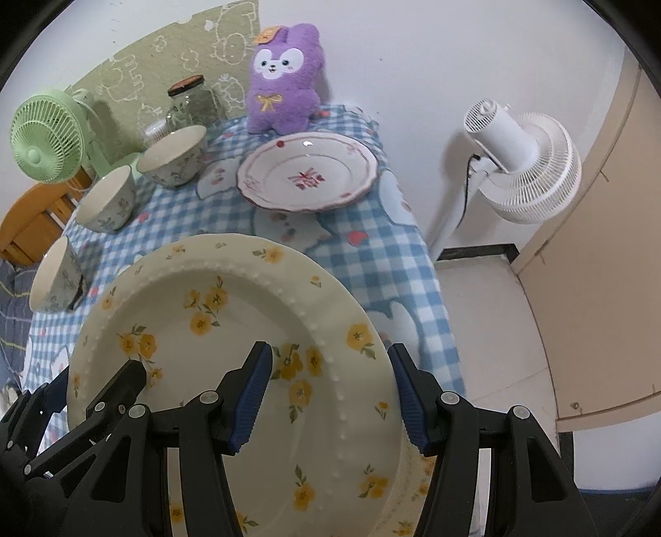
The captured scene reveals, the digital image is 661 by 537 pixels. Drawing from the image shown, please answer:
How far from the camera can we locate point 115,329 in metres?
0.12

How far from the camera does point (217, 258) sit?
0.13 m

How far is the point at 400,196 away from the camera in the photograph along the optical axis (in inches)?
11.83

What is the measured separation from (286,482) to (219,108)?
24.02 inches

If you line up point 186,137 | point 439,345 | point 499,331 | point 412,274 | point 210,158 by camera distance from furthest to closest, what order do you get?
point 499,331
point 210,158
point 186,137
point 412,274
point 439,345

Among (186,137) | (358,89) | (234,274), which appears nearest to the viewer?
(234,274)

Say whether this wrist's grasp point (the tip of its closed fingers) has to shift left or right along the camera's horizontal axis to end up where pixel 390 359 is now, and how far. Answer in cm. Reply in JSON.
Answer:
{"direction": "right", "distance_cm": 2.5}

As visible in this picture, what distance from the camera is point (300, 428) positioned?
106 millimetres

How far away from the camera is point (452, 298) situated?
1027 mm

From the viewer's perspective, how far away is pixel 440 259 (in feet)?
3.62

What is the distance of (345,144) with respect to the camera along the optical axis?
12.78 inches

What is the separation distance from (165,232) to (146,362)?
0.24 meters

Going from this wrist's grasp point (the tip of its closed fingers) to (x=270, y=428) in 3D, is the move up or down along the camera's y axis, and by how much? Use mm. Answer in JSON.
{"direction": "down", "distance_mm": 36}

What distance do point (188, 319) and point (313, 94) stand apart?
0.41 metres

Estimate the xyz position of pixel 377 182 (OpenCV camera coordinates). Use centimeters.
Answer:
(6.4, -13.2, 31.2)

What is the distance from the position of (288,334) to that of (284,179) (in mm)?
262

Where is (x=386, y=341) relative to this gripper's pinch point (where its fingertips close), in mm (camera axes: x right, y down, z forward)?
(50, 15, 88)

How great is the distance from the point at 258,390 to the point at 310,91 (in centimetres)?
44.5

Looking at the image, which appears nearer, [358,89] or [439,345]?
[439,345]

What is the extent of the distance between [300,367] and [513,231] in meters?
1.25

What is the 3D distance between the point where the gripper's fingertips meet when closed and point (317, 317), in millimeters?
28

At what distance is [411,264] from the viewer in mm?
254

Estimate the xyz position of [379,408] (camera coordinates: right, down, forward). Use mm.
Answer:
(20, 50, 91)

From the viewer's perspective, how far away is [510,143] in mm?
345

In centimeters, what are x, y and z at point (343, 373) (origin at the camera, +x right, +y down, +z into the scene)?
(0.6, 3.7, 10.0)

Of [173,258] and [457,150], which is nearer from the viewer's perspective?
[173,258]

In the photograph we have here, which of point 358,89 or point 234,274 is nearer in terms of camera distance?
point 234,274
